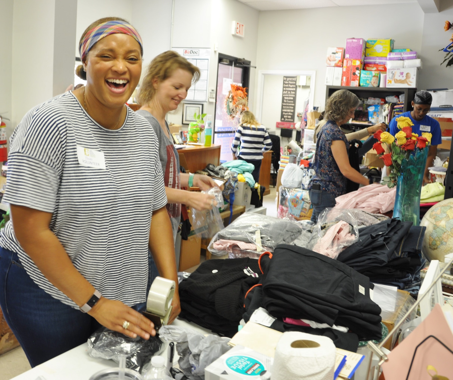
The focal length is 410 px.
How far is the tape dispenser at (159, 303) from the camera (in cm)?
94.8
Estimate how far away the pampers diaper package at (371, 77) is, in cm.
677.7
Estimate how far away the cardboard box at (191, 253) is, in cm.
407.0
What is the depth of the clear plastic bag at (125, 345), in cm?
107.3
